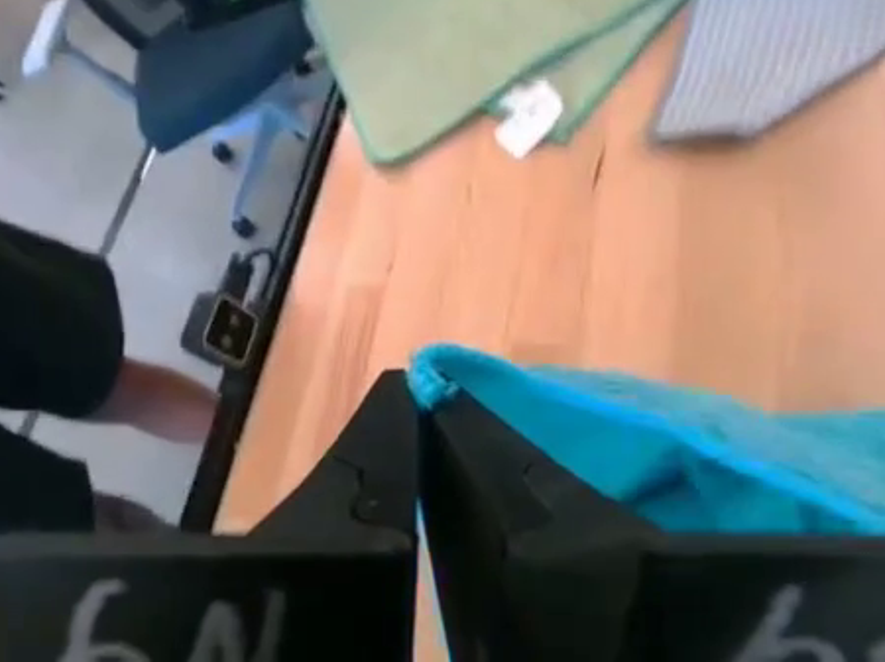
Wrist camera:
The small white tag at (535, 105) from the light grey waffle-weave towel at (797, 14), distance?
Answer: 158 mm
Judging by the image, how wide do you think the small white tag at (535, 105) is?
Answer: 51 mm
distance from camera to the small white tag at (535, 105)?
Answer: 458 mm
